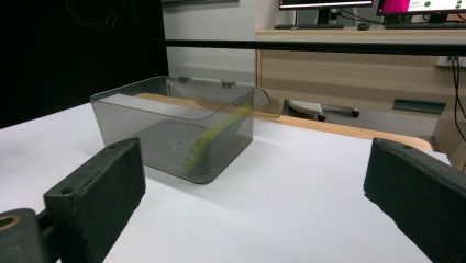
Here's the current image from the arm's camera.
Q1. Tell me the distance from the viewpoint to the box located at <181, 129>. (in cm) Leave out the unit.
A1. 29.6

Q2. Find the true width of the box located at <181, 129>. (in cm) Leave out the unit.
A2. 25.2

